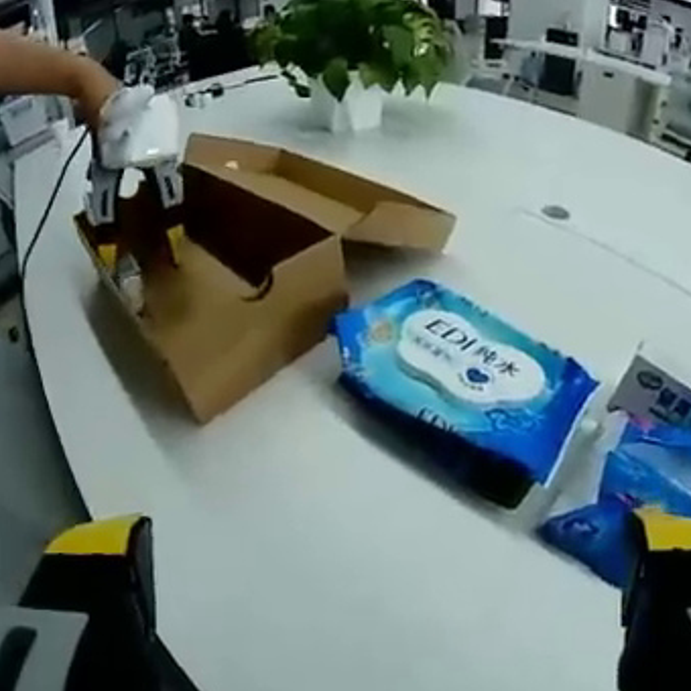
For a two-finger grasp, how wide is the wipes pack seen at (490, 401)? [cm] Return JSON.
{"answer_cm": 10.8}
